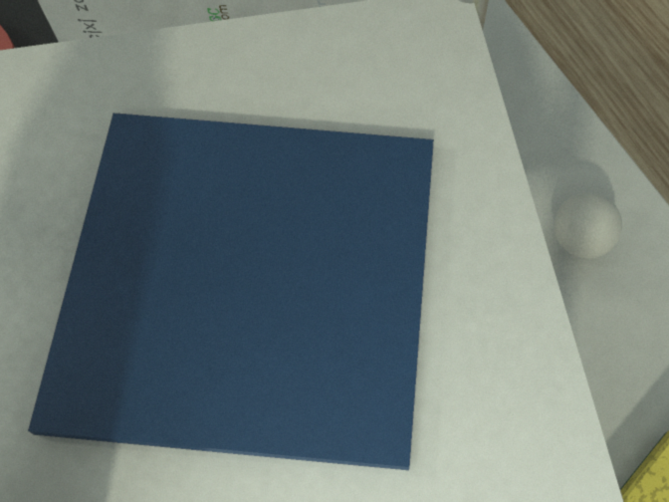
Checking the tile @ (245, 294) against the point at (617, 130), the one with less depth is the tile @ (245, 294).
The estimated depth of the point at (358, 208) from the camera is 26.7 centimetres.
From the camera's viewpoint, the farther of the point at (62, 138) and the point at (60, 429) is the point at (62, 138).
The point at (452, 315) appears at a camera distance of 25.6 centimetres.
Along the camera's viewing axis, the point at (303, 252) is 26.1 centimetres out.
